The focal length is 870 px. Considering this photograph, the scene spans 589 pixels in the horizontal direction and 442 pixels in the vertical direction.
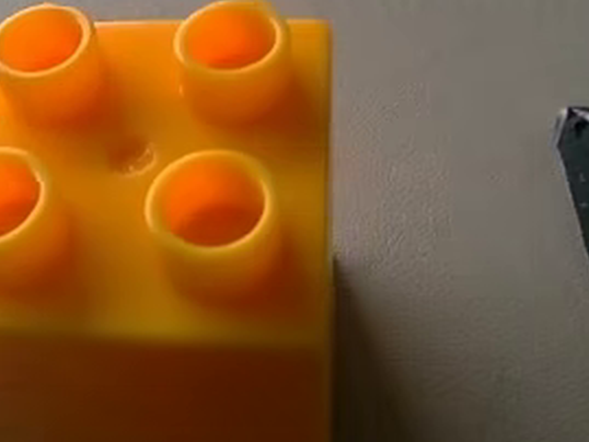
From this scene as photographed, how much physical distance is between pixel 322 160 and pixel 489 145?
1.92 inches

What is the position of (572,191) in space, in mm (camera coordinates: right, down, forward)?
(31, -4, 102)

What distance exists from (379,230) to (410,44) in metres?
0.032

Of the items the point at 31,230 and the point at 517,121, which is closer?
the point at 31,230

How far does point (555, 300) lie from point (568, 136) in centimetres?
2.0

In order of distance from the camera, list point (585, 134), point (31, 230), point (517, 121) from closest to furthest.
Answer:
point (31, 230) → point (585, 134) → point (517, 121)

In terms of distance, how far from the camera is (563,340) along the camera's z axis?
10.0 centimetres

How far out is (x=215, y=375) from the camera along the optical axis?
7.0 cm

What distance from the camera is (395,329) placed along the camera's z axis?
101 mm

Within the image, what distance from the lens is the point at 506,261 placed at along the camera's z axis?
10.5 cm

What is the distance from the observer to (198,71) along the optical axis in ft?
0.229

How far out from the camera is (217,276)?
0.214 ft

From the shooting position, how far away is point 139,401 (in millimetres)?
74

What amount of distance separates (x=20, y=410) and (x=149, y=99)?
0.098 feet

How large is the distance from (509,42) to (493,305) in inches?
1.65

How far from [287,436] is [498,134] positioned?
0.182 ft

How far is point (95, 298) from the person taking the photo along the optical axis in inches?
2.65

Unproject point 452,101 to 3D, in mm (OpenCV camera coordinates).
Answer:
(21, -16, 119)

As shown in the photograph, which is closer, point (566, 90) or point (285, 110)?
point (285, 110)

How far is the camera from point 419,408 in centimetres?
9.7

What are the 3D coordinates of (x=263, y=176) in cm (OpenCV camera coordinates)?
(-0.2, -0.4, 6.7)

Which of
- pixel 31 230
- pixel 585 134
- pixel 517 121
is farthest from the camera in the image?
pixel 517 121

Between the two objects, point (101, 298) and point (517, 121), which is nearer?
point (101, 298)
